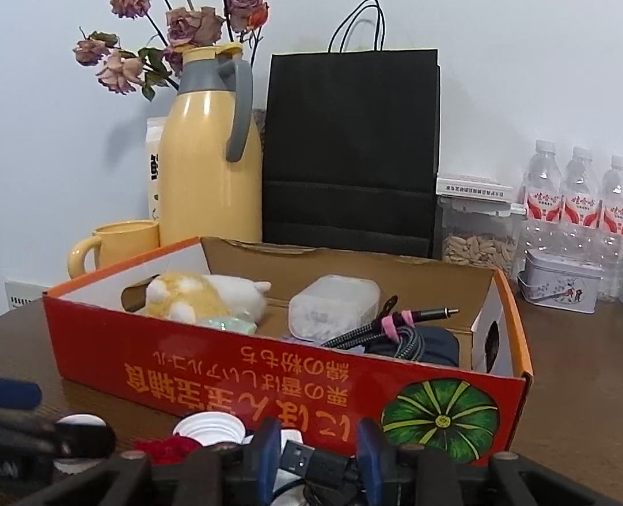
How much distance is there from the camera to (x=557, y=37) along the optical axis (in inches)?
21.28

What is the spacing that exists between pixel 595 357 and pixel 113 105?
3.211 ft

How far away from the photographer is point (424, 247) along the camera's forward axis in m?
0.57

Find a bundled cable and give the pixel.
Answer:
(393, 337)

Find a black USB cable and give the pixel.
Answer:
(312, 468)

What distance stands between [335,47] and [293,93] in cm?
14.2

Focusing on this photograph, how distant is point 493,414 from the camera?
18.0cm

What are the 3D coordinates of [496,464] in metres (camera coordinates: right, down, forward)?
(0.041, 0.045, 0.079)

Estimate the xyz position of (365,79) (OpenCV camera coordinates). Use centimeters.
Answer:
(7.4, -24.6, 56.3)

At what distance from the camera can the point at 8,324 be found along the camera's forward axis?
39.9 cm

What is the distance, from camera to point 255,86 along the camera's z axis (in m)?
0.73

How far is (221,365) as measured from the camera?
225 millimetres

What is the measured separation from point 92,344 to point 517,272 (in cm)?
52.1

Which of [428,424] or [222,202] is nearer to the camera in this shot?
[428,424]

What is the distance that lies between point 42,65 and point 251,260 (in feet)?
3.12

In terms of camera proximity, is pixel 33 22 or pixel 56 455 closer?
pixel 56 455

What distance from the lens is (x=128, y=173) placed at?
0.86 meters

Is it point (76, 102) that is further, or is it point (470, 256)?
point (76, 102)

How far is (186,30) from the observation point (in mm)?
521

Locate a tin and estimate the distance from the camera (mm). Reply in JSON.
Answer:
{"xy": [557, 285], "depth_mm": 490}
